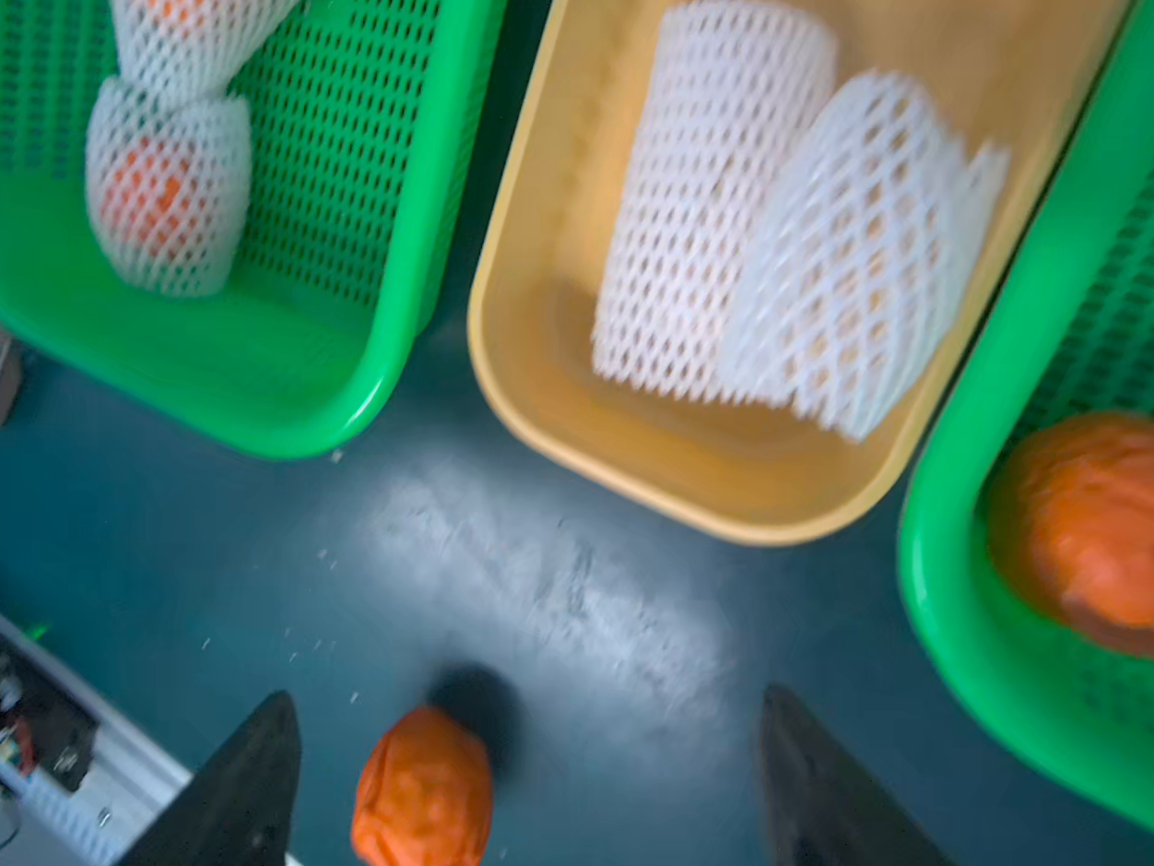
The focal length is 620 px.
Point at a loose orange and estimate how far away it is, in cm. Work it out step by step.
Pixel: (421, 800)
Opposite edges: (358, 793), (491, 813)
Span in the image = sqrt((491 - 358)**2 + (813 - 793)**2) = 134 px
True span ~ 6.6 cm
Distance = focal length * true span / span in the image = 620 * 6.6 / 134 = 30.5 cm
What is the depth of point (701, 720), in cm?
30.6
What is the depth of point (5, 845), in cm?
53.5
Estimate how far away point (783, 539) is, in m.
0.219
